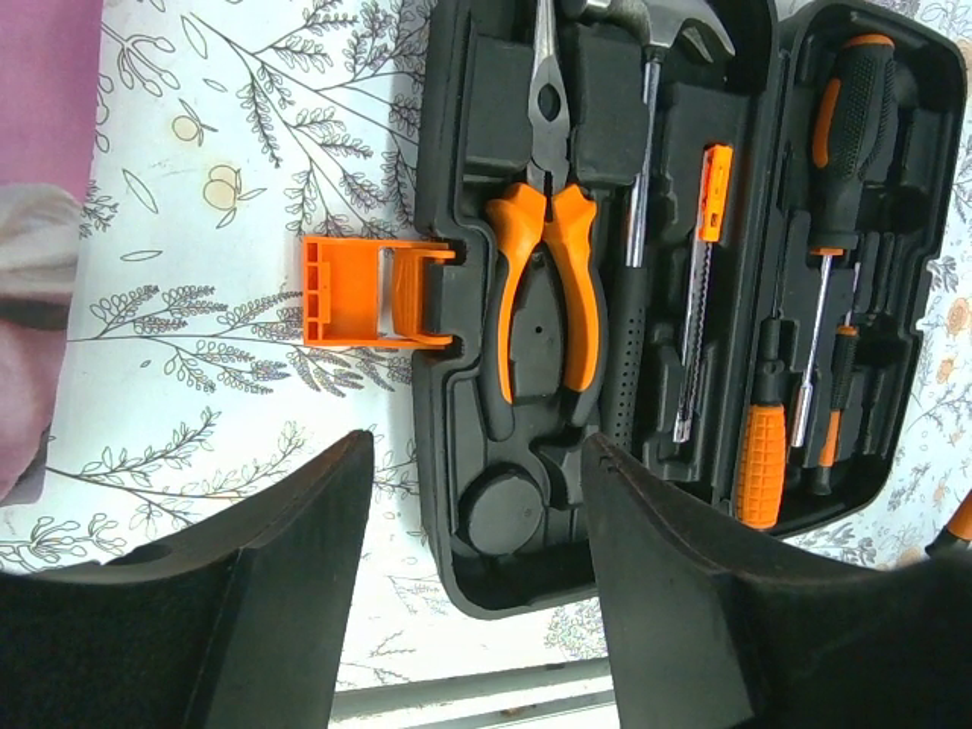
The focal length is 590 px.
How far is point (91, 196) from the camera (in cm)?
16.6
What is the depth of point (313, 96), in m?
0.189
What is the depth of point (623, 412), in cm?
25.1
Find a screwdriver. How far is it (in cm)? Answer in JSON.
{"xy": [855, 132], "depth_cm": 26.8}
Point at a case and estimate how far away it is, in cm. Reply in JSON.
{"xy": [501, 501], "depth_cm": 23.5}
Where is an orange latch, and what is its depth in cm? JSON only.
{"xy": [342, 266], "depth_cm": 19.7}
